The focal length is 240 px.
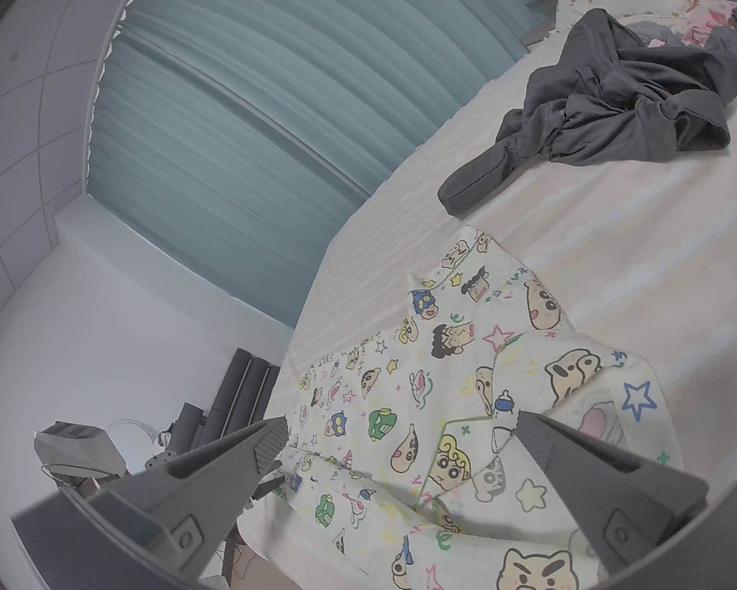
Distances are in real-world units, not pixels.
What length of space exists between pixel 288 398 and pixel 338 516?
0.45 m

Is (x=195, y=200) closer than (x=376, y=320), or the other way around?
(x=376, y=320)

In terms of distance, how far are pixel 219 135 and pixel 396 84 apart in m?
1.16

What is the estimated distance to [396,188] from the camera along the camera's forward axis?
0.93 metres

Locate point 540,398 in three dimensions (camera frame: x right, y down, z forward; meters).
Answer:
(0.115, 0.071, 0.132)

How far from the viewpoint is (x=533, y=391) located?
139mm

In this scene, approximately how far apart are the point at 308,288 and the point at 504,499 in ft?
7.11

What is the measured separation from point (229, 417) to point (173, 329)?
0.89 metres

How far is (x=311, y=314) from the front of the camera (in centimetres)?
91.6

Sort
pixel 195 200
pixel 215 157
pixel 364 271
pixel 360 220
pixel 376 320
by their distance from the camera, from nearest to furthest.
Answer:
1. pixel 376 320
2. pixel 364 271
3. pixel 360 220
4. pixel 215 157
5. pixel 195 200

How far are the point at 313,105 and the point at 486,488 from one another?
1656 millimetres

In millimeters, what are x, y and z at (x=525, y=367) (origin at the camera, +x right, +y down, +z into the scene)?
(117, 54, 155)

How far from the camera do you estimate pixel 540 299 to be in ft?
0.59

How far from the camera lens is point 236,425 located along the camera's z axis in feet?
5.55

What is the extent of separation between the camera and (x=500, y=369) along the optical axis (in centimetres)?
17.5

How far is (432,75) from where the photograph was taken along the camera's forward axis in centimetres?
98.6

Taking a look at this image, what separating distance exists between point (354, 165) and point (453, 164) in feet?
3.25

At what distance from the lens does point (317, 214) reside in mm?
1674

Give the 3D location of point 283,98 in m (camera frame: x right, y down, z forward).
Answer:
(-0.517, -1.123, 1.151)

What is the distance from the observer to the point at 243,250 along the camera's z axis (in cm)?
194.6

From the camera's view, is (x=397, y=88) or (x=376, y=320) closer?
(x=376, y=320)

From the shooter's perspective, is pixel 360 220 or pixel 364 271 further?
pixel 360 220

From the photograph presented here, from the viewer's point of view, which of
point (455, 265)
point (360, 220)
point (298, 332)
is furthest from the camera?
point (360, 220)
